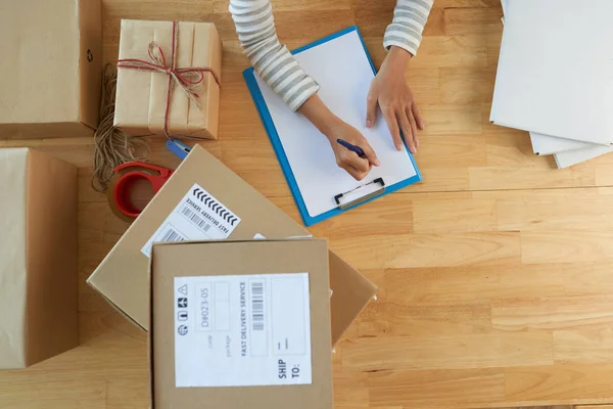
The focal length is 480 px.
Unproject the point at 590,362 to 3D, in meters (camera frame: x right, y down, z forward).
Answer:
(0.46, 0.26, 0.78)

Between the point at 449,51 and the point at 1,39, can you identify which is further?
the point at 449,51

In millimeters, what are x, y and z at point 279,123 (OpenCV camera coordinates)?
(-44, -132, 782)

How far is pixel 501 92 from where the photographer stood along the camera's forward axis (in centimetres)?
78

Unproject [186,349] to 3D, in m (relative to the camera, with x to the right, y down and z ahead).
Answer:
(-0.10, 0.12, 0.41)

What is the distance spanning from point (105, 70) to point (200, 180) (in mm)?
338

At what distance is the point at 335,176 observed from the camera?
773 mm

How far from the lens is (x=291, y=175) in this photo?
30.4 inches

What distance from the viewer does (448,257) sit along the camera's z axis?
78cm

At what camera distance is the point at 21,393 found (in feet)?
2.46

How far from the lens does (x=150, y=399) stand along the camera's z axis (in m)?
0.41

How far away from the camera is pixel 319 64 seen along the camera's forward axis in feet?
2.62

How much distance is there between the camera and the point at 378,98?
0.77m

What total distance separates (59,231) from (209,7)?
429 mm

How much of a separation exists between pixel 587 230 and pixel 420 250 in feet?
0.92

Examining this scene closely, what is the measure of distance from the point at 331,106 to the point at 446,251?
0.99ft

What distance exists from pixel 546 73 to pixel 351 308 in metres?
0.51

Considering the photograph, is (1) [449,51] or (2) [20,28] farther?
(1) [449,51]

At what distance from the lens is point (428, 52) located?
0.81 metres

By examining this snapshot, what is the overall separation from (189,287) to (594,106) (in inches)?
27.6
